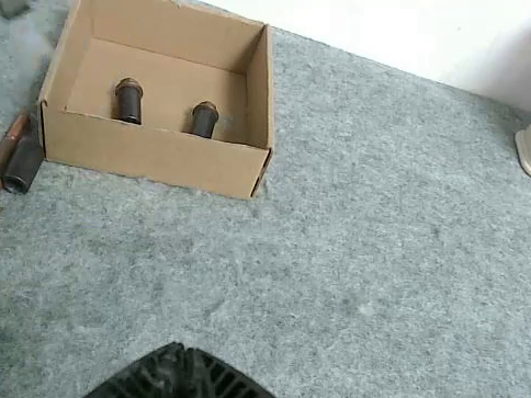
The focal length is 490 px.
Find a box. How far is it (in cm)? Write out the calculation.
Location: (151, 152)
Opposite edges: (50, 69), (273, 112)
Size in pixels = √((273 − 50)² + (112 − 69)²) = 227 px
True size ≈ 15.0 cm
Depth = focal length × true size / size in pixels = 490 × 15.0 / 227 = 32.4 cm
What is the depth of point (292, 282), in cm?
33.5
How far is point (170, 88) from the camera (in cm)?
41.0
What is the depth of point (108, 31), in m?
0.418
